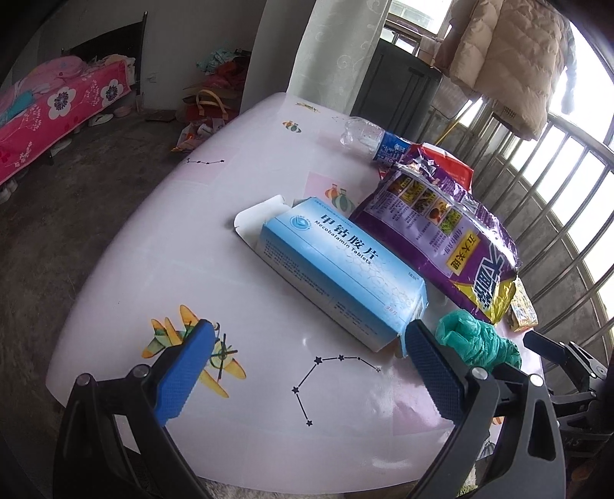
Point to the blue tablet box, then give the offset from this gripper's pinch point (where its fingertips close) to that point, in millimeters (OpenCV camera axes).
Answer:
[342,273], offset (25, -24, 37)

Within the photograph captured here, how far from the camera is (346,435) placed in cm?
12.3

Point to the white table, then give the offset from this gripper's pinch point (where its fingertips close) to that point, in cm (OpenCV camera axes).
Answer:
(173, 250), offset (-10.9, -4.2, 4.1)

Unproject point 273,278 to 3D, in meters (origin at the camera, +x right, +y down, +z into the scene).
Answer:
(-0.027, 0.016, 0.186)

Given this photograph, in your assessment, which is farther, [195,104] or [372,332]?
[195,104]

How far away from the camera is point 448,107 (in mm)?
1026

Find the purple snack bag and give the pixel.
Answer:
(441,234)

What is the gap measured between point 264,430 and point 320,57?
3.283 feet

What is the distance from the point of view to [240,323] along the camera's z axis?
0.507 feet

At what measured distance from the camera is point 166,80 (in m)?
1.19

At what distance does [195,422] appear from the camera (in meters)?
0.10

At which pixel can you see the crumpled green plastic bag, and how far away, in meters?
[478, 340], 0.142 meters

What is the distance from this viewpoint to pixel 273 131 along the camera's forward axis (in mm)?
362

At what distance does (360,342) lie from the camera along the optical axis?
0.17 metres

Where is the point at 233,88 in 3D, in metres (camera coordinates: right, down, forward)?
(-0.382, -0.878, 0.942)

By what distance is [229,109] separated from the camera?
96.2 centimetres

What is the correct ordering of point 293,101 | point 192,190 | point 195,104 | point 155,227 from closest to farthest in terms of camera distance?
1. point 155,227
2. point 192,190
3. point 293,101
4. point 195,104

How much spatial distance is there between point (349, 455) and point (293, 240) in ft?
0.53

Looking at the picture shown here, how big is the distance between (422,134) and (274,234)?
170.2 centimetres

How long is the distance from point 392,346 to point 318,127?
43.9 centimetres

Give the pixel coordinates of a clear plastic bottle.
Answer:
(370, 140)

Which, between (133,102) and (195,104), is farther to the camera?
(133,102)
